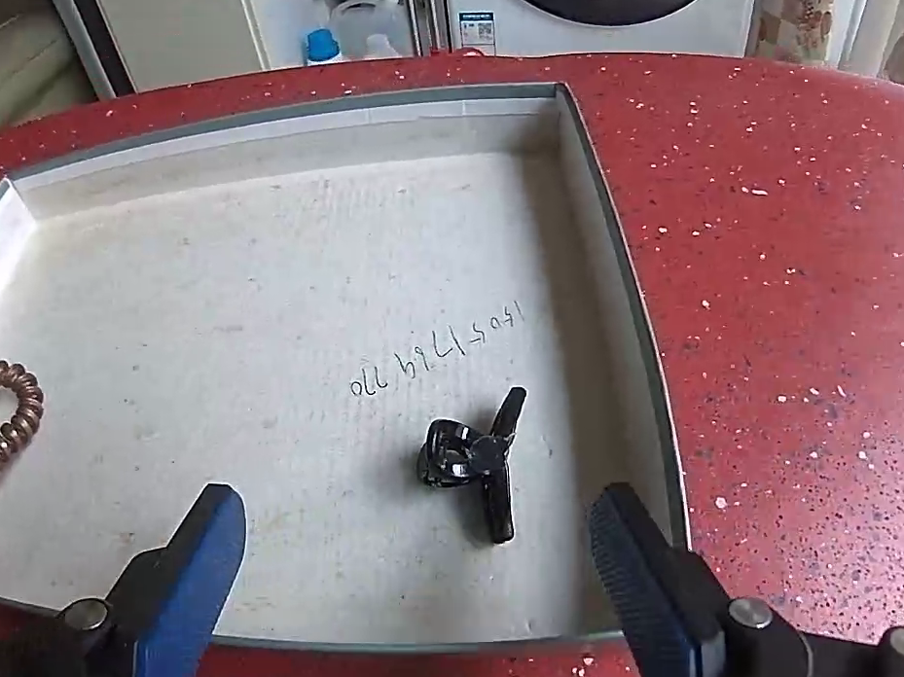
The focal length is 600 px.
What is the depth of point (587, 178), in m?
0.203
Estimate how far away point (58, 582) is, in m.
0.162
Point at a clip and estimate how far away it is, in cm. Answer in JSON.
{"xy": [476, 456], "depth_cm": 15.5}
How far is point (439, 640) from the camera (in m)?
0.143
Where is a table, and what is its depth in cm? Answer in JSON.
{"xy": [870, 310], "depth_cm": 18.4}
